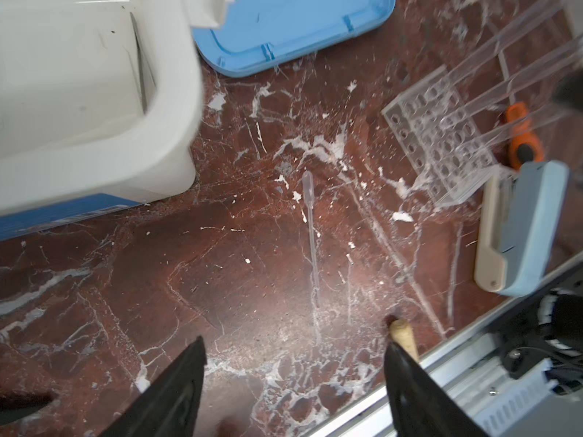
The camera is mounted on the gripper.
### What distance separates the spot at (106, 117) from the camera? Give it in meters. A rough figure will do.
0.23 meters

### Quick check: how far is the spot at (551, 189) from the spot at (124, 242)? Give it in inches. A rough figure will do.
18 inches

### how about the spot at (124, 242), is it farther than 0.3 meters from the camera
No

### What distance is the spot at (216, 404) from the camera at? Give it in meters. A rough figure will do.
0.24 meters

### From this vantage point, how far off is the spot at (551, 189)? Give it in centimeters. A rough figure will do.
27 centimeters

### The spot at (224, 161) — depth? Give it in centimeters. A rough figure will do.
26 centimeters

